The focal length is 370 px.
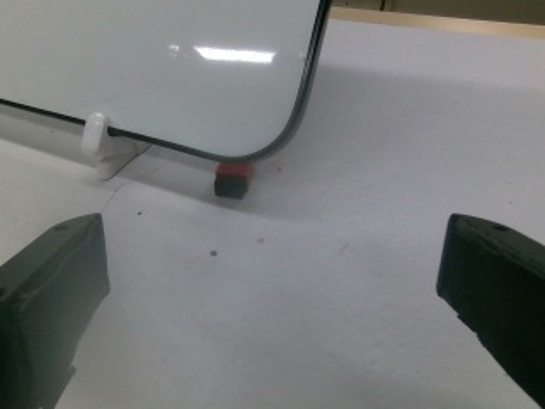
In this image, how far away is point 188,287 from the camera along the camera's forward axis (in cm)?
15.3

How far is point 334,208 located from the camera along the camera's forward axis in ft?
0.61

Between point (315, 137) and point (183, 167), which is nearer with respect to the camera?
point (183, 167)

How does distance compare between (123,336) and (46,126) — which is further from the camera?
(46,126)

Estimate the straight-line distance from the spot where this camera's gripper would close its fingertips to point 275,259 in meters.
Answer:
0.05

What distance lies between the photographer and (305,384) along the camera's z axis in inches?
5.05

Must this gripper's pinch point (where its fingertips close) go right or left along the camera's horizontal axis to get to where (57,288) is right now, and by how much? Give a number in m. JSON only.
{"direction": "left", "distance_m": 0.038}

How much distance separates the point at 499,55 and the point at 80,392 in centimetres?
34.5

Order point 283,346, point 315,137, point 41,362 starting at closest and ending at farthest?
1. point 41,362
2. point 283,346
3. point 315,137

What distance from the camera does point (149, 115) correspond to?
174 mm

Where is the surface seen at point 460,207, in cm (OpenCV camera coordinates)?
(9.0, 0.1, 18.7)

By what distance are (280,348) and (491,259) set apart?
0.08 m

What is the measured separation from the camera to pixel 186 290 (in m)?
0.15

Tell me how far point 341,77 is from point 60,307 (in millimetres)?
254

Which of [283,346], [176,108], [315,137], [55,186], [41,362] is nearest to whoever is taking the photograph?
[41,362]

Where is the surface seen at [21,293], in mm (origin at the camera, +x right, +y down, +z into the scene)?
(-41, 15, 57)

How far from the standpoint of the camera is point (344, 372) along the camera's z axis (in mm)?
131

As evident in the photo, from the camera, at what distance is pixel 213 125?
6.46 inches

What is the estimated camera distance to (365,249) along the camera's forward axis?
0.17 meters

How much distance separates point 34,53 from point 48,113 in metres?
0.04

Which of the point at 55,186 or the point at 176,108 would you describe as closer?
the point at 176,108

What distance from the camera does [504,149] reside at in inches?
8.58

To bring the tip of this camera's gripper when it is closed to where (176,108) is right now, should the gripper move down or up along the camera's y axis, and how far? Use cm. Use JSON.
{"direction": "up", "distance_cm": 5.1}

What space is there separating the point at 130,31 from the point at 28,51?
0.07 m

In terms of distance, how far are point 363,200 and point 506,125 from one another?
11.4 cm

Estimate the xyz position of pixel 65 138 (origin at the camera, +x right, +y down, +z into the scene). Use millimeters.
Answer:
(-132, -42, 224)

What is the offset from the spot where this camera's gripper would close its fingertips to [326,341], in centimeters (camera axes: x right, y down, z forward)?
(2.1, 4.4, 2.6)
